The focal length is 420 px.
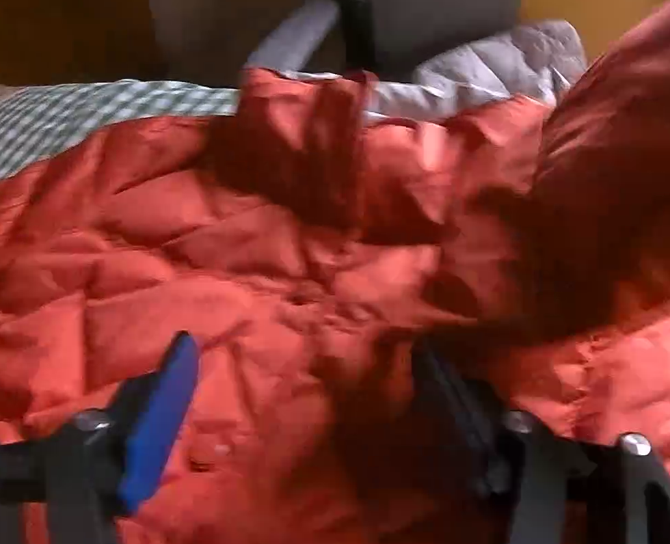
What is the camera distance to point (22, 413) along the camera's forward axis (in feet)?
0.487

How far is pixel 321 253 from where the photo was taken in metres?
0.225

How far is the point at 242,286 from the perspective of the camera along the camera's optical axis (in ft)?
0.692

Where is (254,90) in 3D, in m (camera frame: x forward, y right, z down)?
(0.269, -0.055, -0.126)

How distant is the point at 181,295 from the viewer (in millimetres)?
200

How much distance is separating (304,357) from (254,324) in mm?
30

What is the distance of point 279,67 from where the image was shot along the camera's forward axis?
52.9cm

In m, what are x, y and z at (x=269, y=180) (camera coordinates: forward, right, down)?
(0.260, -0.041, -0.058)

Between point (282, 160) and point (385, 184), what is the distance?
68mm

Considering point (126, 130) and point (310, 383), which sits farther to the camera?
point (126, 130)

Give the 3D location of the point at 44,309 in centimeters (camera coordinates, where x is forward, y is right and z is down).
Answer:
(19.4, -16.2, 2.5)

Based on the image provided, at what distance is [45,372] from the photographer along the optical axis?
165 mm

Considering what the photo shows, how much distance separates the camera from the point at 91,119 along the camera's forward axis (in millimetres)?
374

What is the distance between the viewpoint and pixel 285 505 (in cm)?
13.1

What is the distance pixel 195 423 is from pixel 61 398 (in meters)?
0.069

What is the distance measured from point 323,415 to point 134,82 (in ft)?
1.471

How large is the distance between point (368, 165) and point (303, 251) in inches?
2.63

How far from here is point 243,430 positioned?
0.156 metres

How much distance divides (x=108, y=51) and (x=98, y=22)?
105 millimetres

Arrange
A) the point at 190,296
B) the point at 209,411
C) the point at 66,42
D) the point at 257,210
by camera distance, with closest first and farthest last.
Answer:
the point at 209,411 < the point at 190,296 < the point at 257,210 < the point at 66,42

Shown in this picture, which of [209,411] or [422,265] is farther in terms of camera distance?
[422,265]

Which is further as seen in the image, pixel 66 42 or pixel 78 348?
pixel 66 42

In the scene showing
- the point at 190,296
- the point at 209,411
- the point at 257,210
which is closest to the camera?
the point at 209,411
